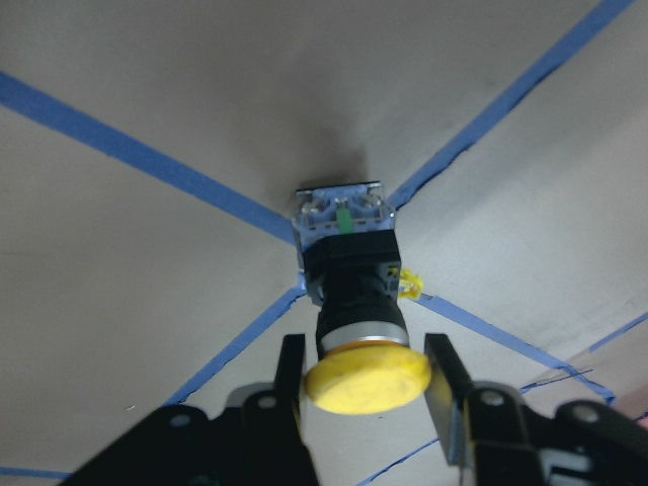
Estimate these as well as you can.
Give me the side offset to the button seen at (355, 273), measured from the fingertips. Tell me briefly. For the button seen at (355, 273): 0.4 cm left.
